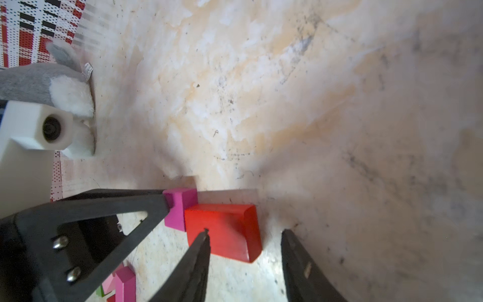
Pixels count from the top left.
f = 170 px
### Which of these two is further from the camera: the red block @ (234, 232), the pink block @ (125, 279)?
the pink block

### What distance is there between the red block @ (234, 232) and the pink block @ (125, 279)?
22.0 cm

